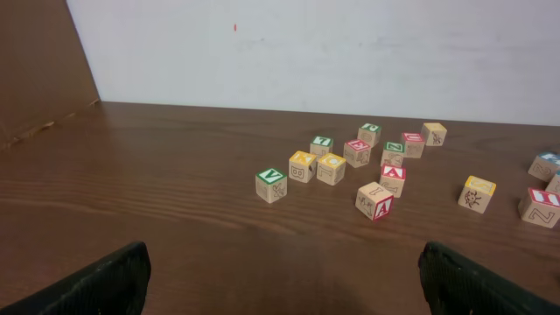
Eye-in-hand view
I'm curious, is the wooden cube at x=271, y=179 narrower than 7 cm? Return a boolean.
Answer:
True
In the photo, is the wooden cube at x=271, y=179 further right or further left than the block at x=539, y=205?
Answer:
left
